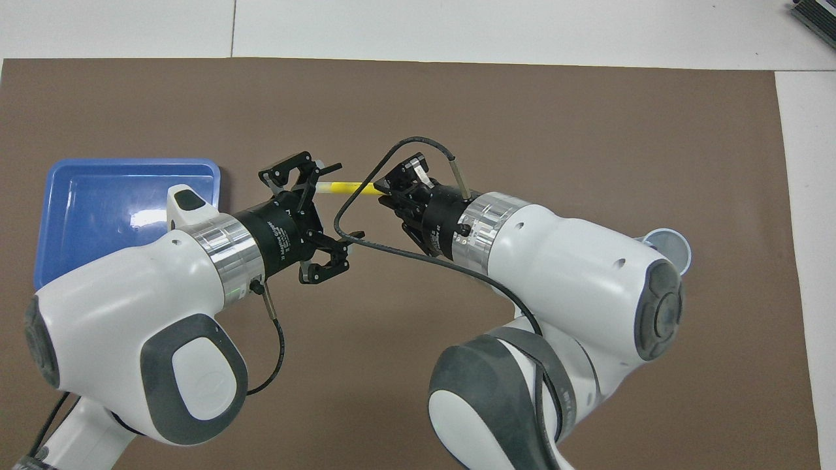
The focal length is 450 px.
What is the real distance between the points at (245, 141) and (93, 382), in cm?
64.3
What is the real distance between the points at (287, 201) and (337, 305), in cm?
39.2
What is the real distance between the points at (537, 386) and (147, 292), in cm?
31.3
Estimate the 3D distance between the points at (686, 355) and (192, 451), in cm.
93.8
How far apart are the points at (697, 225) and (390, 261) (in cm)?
61.4
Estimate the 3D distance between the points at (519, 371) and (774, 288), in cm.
83.2
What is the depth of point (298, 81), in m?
0.929
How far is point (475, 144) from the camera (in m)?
0.917
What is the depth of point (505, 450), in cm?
30.5
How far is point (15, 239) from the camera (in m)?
0.871
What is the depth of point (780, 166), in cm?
90.4
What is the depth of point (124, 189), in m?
0.887
